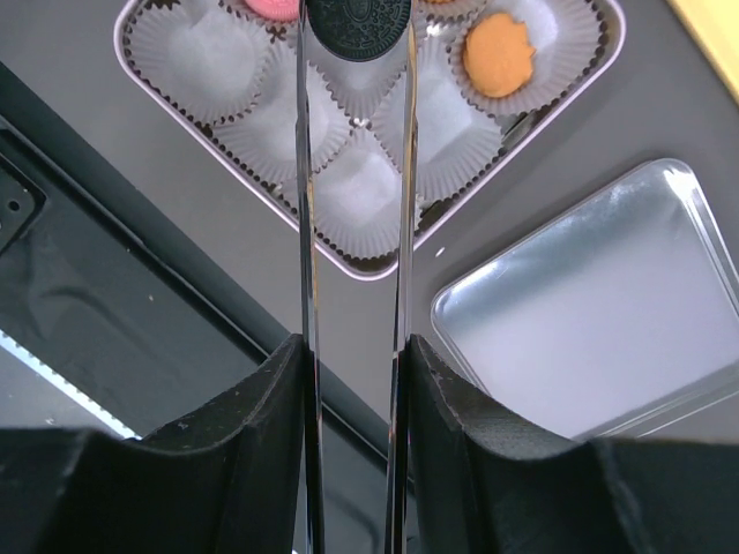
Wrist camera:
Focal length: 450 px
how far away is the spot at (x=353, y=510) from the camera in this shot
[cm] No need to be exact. 38
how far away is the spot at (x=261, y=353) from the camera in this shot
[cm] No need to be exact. 34
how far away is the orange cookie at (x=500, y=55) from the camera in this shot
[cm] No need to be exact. 24
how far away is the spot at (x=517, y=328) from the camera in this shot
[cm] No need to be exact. 32
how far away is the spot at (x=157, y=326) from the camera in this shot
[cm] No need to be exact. 32
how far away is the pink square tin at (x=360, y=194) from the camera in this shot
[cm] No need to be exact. 27
